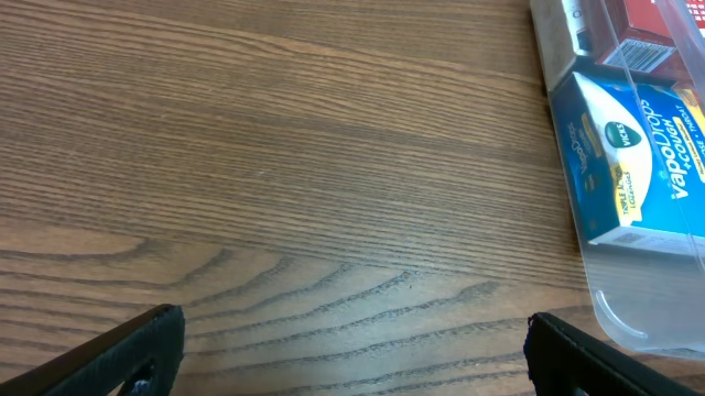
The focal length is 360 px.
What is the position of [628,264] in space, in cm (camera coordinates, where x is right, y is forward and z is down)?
(15.9, 20.6, 3.8)

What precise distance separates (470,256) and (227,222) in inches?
5.19

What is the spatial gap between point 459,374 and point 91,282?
0.177 metres

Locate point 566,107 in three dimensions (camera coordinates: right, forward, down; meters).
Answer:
(0.141, 0.237, -0.061)

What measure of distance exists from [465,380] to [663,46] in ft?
0.723

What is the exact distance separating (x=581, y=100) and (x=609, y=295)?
119 mm

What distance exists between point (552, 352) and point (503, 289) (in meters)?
0.113

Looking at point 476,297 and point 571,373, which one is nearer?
point 571,373

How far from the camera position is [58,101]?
0.676 feet

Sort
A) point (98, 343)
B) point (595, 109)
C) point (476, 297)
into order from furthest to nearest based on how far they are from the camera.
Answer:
1. point (595, 109)
2. point (476, 297)
3. point (98, 343)

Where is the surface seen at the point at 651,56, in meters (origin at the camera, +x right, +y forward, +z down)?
(0.177, 0.211, -0.085)

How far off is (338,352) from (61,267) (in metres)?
0.136

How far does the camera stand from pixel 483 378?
16.8 centimetres

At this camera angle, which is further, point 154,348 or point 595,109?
point 595,109

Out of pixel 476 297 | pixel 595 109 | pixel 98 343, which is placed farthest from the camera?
pixel 595 109

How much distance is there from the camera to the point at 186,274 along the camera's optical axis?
0.563 ft

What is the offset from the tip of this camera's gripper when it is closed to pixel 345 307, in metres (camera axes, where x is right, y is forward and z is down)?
(-0.004, 0.080, 0.019)

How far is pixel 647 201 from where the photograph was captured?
18.3 cm

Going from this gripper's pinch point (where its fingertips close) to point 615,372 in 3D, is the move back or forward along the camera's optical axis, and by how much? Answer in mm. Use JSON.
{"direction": "back", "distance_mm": 31}

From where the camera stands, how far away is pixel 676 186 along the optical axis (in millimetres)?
188

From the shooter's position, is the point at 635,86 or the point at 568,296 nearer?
the point at 568,296

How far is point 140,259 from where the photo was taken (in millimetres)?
172

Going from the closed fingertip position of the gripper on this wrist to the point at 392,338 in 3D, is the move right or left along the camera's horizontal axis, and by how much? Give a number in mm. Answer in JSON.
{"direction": "right", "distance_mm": 19}

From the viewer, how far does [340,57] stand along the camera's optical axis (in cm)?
25.3

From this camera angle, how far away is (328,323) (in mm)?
170

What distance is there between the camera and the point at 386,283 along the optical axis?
0.601 ft

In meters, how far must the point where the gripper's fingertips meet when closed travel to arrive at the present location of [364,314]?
0.082
